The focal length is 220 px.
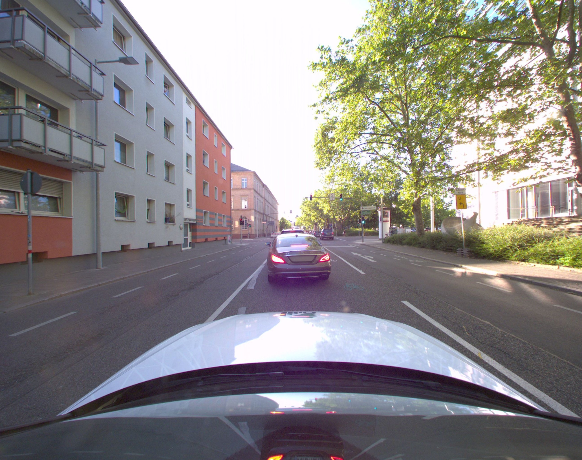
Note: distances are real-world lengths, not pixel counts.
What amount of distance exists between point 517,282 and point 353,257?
671 cm

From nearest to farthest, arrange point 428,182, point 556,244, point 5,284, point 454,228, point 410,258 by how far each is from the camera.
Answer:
1. point 5,284
2. point 556,244
3. point 410,258
4. point 454,228
5. point 428,182

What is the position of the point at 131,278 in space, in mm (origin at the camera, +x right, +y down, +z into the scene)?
(-5908, 1780, 7882)

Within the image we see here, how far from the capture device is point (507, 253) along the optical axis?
29.8 feet

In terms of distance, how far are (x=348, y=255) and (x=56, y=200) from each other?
13.2 metres

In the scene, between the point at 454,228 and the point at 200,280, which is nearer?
the point at 200,280

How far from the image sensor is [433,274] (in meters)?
7.34

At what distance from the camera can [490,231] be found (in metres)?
10.6

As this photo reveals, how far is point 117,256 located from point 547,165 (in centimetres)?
1885

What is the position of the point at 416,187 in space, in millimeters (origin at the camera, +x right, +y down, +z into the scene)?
(8984, -3026, 16074)

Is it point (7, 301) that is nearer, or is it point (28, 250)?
point (7, 301)

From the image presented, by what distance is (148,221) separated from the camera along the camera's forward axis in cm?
1267

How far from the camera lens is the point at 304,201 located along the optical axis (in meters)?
71.2

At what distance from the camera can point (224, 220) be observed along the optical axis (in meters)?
25.9

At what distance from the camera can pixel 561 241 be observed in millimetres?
7882

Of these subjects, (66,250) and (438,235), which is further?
(438,235)

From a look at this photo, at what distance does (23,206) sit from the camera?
707 centimetres

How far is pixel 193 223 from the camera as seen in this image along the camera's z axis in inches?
721

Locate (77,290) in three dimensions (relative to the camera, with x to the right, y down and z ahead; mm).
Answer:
(-6142, 1720, 6138)

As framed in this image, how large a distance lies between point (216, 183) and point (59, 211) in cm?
1535

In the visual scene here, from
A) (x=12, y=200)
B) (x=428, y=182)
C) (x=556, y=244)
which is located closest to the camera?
(x=12, y=200)

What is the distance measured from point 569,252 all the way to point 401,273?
17.5 feet

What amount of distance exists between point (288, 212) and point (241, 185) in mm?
11418
